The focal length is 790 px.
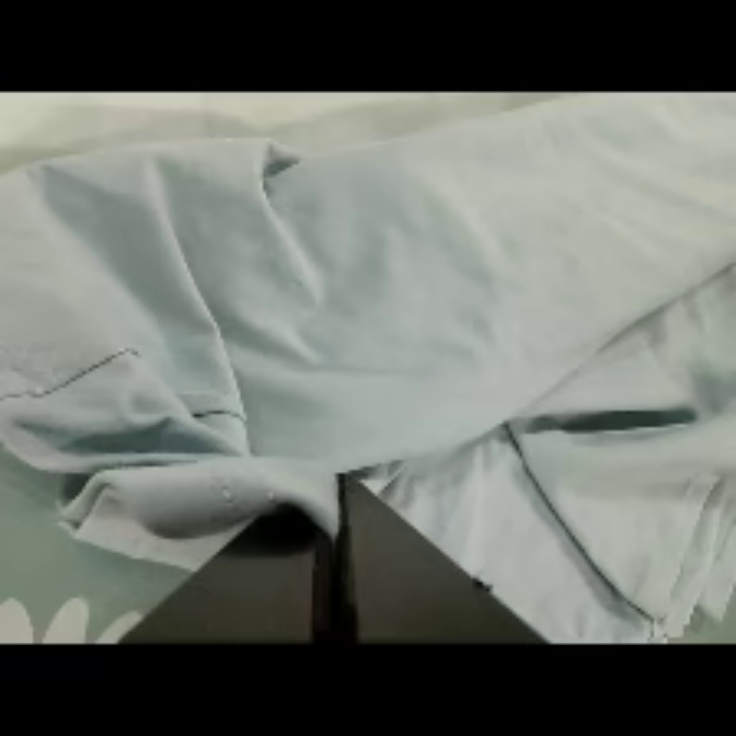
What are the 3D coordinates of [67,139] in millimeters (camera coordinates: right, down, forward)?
(-94, -82, 268)

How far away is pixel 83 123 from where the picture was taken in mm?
271

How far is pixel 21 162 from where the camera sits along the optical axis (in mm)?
261

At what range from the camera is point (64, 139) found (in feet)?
0.88

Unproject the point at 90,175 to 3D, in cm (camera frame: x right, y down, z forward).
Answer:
(-8.3, -6.8, 26.0)

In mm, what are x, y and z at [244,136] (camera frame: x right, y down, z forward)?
(-38, -94, 304)

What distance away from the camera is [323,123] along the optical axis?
1.062 ft

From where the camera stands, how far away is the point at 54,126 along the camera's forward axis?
266 mm

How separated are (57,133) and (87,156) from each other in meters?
0.02

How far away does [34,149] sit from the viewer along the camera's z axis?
0.26 m

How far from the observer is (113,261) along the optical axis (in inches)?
10.39

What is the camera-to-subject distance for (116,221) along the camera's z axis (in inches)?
10.34

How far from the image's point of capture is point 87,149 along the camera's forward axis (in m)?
0.27
